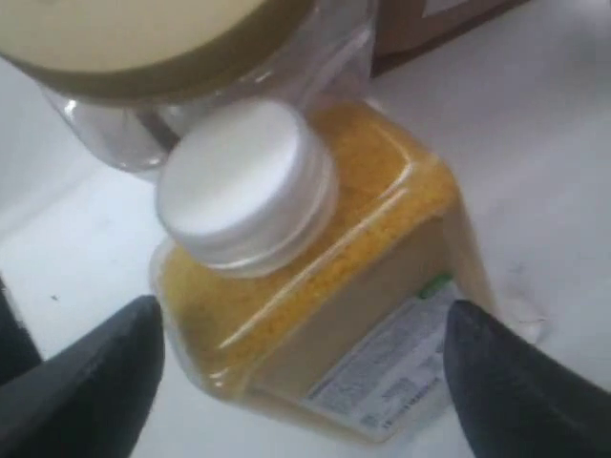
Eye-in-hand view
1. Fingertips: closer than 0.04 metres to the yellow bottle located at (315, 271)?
Yes
